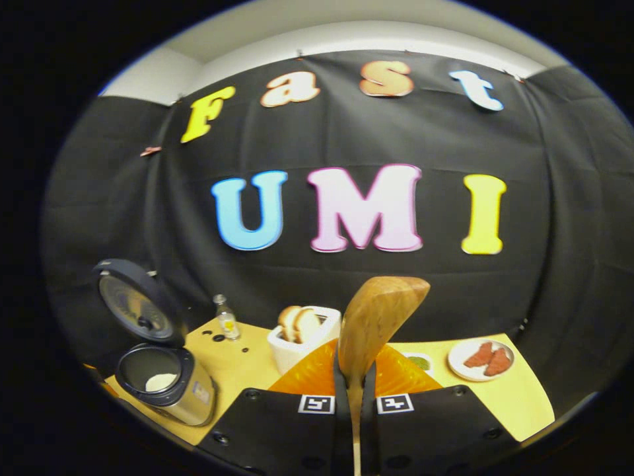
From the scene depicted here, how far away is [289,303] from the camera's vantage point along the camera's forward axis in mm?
759

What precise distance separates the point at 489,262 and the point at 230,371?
937mm

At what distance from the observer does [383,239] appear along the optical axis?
25.51 inches

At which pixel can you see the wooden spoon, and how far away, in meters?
[376, 323], 0.090 meters

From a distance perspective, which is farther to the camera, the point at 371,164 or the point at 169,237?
the point at 169,237

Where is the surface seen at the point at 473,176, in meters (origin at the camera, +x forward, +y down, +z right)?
(0.553, -0.250, 0.524)

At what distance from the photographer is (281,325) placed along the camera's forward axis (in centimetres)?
44.3

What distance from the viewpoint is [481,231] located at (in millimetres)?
560

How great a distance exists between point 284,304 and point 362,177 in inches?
23.07

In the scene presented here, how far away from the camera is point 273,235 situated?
29.42 inches

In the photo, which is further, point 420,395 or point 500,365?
point 500,365

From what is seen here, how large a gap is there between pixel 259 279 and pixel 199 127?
809 millimetres

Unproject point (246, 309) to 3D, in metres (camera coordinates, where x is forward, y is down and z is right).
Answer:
(0.811, 0.332, -0.307)

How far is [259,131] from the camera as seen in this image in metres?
0.716

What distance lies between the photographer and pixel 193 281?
82.6cm

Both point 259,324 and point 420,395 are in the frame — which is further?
point 259,324

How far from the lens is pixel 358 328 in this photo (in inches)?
3.60

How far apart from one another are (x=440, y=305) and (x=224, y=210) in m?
0.892
